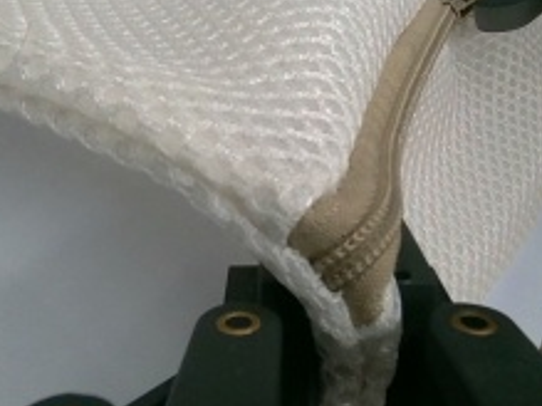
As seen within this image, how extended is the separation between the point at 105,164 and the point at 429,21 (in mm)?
80

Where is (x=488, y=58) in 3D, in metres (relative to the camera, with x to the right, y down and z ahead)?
(0.071, -0.047, 0.174)

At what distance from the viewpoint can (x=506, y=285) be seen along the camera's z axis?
0.470ft

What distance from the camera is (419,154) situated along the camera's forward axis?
0.142m

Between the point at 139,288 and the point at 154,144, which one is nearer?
the point at 154,144

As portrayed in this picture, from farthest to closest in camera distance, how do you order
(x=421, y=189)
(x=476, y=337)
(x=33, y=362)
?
(x=421, y=189), (x=33, y=362), (x=476, y=337)

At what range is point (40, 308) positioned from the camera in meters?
0.101

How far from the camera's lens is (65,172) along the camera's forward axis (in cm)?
11.7

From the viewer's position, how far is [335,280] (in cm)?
7.4

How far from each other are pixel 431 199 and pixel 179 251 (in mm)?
64

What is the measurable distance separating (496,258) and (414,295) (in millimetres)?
74

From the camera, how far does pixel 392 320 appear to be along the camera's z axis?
76 mm

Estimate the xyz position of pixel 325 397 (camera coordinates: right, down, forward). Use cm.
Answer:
(0.8, 3.0, 8.2)

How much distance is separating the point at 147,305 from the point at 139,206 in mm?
22

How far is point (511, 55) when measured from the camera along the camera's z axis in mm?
179

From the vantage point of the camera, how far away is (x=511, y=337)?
65 millimetres

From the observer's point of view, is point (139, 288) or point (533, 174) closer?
point (139, 288)
